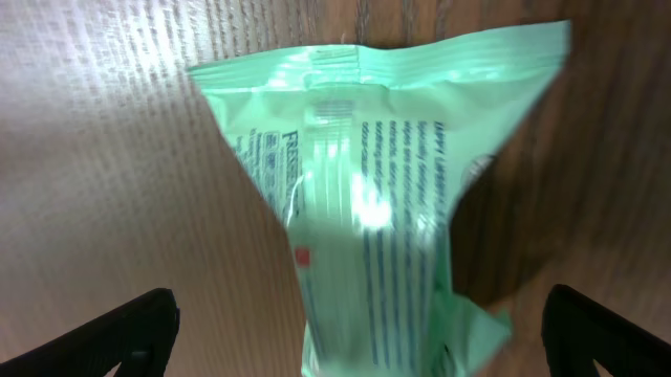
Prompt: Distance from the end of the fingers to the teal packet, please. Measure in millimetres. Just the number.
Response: 51

